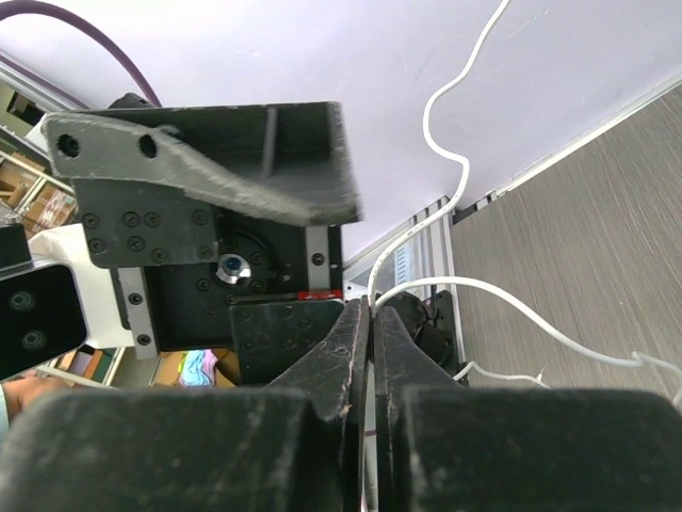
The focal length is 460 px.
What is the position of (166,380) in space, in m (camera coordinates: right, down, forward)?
(-1.162, 0.836, 3.197)

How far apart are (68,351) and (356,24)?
22.50 inches

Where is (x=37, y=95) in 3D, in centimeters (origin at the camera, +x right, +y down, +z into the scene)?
(-46.1, -24.6, 74.3)

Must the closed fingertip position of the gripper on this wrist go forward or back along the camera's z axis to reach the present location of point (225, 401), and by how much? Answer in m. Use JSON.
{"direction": "back", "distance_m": 0.114}

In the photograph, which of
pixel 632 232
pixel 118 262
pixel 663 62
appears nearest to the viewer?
pixel 118 262

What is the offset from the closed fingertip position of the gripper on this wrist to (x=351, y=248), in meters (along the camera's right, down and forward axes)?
(0.014, -0.034, 0.835)

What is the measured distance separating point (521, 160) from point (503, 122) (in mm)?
88

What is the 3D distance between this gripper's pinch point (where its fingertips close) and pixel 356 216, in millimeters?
49

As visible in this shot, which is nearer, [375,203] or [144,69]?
[144,69]

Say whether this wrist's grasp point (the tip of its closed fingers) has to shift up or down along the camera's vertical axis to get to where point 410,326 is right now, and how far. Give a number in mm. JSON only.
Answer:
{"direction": "down", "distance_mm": 75}

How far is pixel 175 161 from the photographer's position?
0.476 feet

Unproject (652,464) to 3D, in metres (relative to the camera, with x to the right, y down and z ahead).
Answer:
(0.021, 0.014, 0.029)

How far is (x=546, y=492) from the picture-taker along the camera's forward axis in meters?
0.029

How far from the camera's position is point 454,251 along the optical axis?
762 mm

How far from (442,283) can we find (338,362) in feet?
2.054

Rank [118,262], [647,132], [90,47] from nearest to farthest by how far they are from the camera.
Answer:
[118,262], [647,132], [90,47]

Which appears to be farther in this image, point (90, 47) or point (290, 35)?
point (90, 47)

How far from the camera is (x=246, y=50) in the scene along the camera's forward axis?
0.676 metres

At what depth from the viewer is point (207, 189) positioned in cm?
13.5

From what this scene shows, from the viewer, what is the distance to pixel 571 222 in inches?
23.71

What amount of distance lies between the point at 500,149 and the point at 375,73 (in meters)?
0.252

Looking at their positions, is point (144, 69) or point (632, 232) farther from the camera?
point (144, 69)

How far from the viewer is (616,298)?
0.501m

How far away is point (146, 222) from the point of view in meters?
0.186

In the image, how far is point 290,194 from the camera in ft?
0.381

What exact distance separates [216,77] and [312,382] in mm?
719

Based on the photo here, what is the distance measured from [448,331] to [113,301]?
1.762 feet
